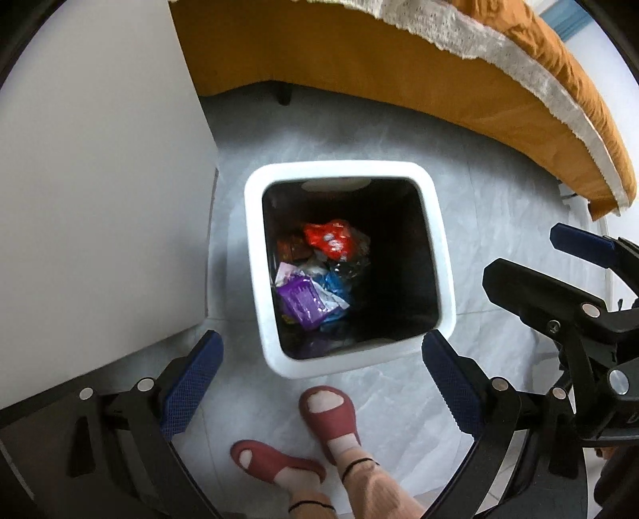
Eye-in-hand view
range delta point (215, 267) minus the white square trash bin near (443, 256): 24.5 cm
point (230, 288) depth: 49.6 cm
closer to camera (point (372, 230) vs point (451, 372)): point (451, 372)
measured depth of point (197, 450): 44.0 cm
point (241, 93) z-depth: 53.5 cm
